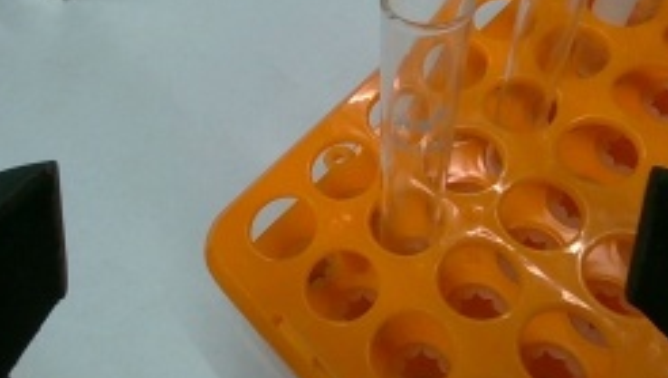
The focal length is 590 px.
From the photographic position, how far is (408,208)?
0.451 feet

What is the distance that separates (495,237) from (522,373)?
3.0 centimetres

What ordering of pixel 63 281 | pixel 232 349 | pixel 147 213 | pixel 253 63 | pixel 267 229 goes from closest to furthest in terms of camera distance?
pixel 63 281
pixel 267 229
pixel 232 349
pixel 147 213
pixel 253 63

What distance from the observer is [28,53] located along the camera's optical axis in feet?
0.917

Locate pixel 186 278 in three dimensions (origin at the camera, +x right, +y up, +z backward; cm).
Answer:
(-5.2, -3.1, -20.7)

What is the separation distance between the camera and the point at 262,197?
0.523 ft

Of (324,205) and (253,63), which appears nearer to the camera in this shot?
(324,205)

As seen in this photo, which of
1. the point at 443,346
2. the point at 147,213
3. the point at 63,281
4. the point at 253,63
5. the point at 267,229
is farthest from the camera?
the point at 253,63

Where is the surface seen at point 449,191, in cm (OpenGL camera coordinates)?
(2.9, 0.0, -15.2)

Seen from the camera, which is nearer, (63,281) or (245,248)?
(63,281)

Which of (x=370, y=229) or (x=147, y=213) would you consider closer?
(x=370, y=229)

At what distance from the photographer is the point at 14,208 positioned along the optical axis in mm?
76

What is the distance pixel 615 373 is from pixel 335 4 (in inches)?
7.21

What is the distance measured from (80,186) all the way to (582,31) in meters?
0.191

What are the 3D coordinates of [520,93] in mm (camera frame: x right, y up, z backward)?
(48, 25, -155)

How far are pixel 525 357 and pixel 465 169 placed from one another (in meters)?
0.047

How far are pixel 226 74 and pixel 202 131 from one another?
0.097 ft

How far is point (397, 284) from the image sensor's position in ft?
0.468

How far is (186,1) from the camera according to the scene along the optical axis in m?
0.274

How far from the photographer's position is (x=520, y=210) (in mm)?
148

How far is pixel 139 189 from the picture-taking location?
0.229 meters

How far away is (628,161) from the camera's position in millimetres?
151

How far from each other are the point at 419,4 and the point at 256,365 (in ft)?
0.430
